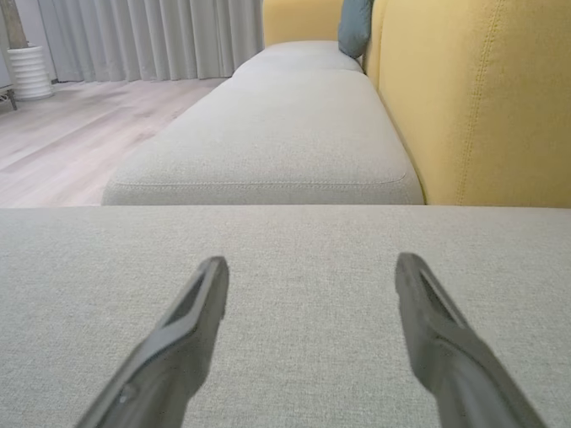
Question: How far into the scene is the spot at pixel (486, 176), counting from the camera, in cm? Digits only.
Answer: 58.6

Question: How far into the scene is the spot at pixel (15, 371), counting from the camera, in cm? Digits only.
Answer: 28.1

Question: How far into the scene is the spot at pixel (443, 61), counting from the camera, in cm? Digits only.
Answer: 64.2

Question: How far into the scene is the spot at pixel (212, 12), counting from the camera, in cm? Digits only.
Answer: 362.3

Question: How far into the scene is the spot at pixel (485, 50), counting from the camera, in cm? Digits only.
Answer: 53.1

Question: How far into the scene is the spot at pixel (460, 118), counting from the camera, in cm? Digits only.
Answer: 58.3

